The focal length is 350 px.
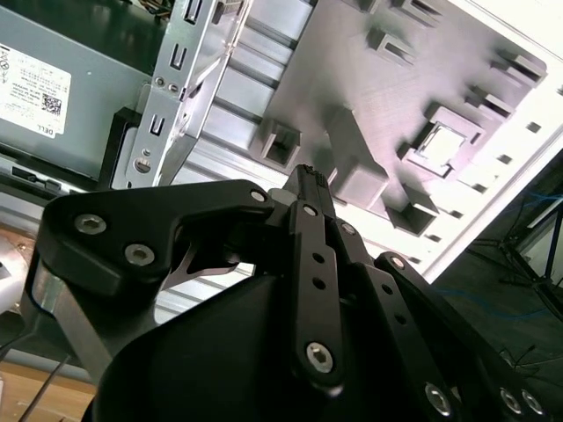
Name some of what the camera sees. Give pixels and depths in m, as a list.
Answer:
- cpu (440, 141): 0.345 m

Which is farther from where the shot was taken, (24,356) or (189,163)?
(24,356)

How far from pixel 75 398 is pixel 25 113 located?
3.059 feet

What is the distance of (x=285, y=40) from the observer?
31.8cm

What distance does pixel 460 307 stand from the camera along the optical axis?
169.1 cm

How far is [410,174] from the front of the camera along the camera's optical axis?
0.38 metres

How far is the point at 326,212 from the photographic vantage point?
5.20 inches

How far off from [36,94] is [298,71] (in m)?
0.21

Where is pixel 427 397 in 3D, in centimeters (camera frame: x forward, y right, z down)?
(6.4, 2.7, 3.5)

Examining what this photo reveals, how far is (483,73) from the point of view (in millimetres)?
322

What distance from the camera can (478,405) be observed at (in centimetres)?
8.0

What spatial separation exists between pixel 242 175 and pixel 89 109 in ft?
0.69

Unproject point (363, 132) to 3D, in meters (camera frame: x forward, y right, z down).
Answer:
(0.356, 0.085, -0.079)

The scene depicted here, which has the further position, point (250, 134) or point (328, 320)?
point (250, 134)

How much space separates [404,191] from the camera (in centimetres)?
39.3

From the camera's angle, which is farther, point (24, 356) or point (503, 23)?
point (24, 356)

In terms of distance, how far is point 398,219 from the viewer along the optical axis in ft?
1.28

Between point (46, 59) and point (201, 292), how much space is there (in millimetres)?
370
